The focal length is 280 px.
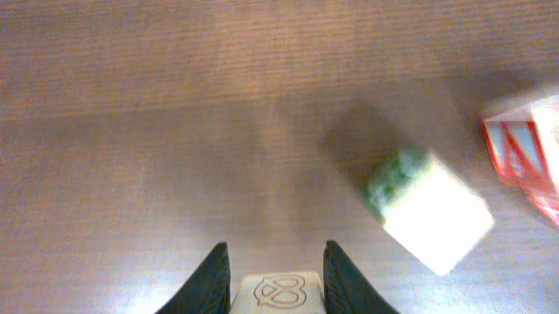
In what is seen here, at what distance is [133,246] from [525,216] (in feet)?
0.618

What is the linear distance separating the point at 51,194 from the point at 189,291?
12.1 centimetres

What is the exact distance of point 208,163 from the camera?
0.439ft

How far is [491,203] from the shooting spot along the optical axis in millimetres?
130

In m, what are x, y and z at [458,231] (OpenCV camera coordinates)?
(0.063, 0.026, 0.100)

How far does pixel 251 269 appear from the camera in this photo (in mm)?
140

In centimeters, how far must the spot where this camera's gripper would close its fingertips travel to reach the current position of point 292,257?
4.5

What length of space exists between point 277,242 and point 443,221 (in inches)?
2.85

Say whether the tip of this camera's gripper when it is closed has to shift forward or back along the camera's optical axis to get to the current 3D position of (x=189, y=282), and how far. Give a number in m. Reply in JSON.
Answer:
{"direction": "back", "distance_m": 0.027}

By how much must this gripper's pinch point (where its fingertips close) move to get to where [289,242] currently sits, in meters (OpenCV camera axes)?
(0.005, 0.007, 0.042)

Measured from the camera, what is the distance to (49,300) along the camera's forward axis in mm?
147

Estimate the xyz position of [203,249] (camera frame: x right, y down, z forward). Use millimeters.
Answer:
(-38, 45, 139)

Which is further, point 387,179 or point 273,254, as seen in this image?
point 273,254

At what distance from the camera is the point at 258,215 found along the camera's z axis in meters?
0.136

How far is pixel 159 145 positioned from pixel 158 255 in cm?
5.5

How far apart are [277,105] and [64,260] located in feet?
0.441

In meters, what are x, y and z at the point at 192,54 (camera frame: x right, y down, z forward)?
(-0.040, -0.047, 0.128)

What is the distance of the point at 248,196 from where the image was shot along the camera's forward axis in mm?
135

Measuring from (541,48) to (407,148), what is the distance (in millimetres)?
70

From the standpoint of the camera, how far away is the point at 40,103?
5.27 inches

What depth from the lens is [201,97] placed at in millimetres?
130

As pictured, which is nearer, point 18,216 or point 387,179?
point 387,179

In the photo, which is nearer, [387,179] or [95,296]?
[387,179]

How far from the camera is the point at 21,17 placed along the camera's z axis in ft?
0.423

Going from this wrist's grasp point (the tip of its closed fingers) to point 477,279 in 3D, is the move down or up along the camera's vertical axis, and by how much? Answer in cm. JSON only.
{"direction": "down", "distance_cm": 2.5}
